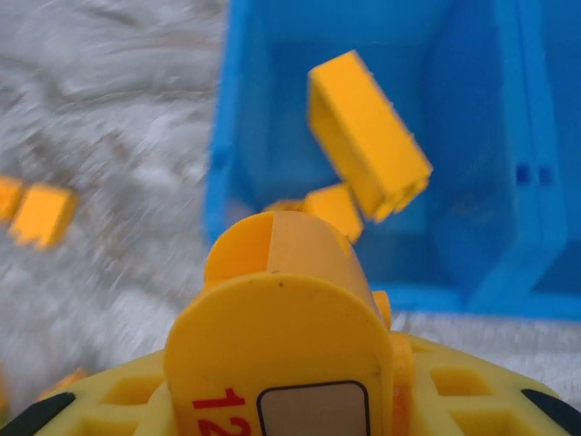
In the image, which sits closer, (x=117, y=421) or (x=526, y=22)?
(x=117, y=421)

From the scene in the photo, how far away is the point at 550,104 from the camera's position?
0.170 m

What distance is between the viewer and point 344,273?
0.062 metres

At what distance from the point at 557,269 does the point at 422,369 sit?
256 mm

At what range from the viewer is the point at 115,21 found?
320 millimetres

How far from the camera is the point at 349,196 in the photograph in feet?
0.844

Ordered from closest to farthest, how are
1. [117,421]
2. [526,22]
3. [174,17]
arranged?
[117,421] < [526,22] < [174,17]

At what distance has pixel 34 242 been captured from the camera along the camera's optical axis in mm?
274

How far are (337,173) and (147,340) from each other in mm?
189

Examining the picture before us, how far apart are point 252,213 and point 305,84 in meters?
0.131

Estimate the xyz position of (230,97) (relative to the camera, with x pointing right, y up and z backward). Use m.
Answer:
(-0.031, 0.060, -0.176)

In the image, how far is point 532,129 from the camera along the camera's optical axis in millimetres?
167

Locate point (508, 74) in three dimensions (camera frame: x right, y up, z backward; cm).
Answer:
(10.8, 7.1, -17.5)

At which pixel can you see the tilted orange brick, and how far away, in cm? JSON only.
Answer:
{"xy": [368, 136], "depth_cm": 21.8}

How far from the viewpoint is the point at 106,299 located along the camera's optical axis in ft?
0.864

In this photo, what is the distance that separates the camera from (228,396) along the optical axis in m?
0.060

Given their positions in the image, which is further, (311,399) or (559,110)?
(559,110)
